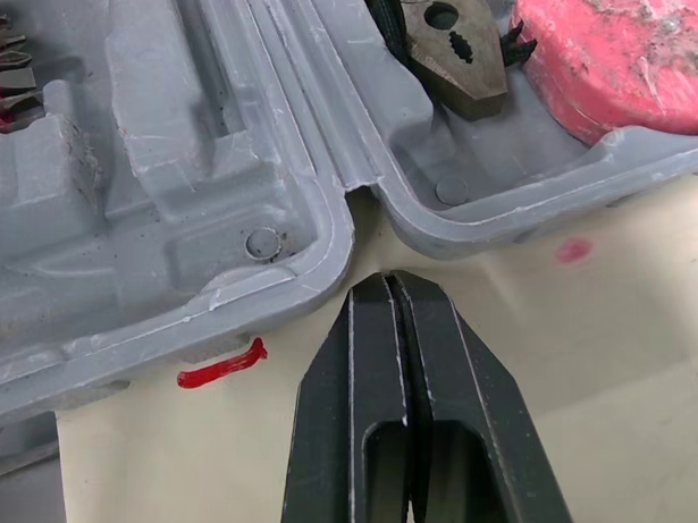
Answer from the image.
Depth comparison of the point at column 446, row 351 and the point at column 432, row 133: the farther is the point at column 432, row 133.
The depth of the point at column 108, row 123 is 113 millimeters.
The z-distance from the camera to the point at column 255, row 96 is 106 millimeters.
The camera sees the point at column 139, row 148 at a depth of 98 millimeters.
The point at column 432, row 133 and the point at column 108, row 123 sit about 82 millimeters from each other.
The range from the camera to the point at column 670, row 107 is 87 millimeters.
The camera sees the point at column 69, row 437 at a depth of 103 millimeters.
